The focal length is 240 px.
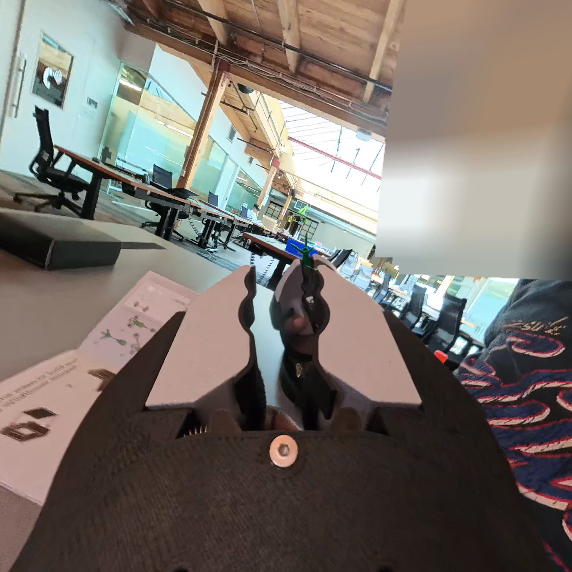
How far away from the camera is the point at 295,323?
0.243m

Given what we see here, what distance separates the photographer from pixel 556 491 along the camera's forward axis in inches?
5.00

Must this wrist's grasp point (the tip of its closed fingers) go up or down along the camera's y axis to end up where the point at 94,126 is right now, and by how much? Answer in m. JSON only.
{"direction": "up", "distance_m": 2.904}

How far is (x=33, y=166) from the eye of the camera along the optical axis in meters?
2.682

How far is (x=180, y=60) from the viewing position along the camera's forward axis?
15.353ft

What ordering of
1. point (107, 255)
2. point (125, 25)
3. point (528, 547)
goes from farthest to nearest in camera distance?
point (125, 25) > point (107, 255) > point (528, 547)

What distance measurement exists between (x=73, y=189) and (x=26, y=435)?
349.3 cm

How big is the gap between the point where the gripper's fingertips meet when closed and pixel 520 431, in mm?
184

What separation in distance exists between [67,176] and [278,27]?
3443mm

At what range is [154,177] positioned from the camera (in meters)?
3.698

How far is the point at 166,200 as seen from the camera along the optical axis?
2571mm

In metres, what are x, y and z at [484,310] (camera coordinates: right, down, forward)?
(3.721, 0.454, 4.491)

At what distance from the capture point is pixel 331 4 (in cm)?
276.0

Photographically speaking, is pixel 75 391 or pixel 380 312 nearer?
pixel 380 312

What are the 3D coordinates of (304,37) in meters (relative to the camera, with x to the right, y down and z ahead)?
(0.259, -3.503, 3.390)

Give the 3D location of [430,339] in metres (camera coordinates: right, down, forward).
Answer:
(1.644, 0.610, 2.740)

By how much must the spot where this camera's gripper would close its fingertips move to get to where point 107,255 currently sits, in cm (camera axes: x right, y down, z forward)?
(-31.3, -4.4, 27.9)

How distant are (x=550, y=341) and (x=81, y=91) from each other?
613.3cm

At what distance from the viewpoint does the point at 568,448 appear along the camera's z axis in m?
0.133

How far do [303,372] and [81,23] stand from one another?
602.9 cm

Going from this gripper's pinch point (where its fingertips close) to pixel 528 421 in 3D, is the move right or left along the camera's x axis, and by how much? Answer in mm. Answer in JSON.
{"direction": "right", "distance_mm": 157}

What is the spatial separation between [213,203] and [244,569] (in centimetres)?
546.1

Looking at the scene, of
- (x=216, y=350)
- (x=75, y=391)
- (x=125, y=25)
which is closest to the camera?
(x=216, y=350)

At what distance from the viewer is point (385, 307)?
175.04 inches

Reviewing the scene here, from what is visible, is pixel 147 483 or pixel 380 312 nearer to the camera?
pixel 147 483

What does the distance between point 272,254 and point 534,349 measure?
178.7cm

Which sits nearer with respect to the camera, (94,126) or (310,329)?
(310,329)
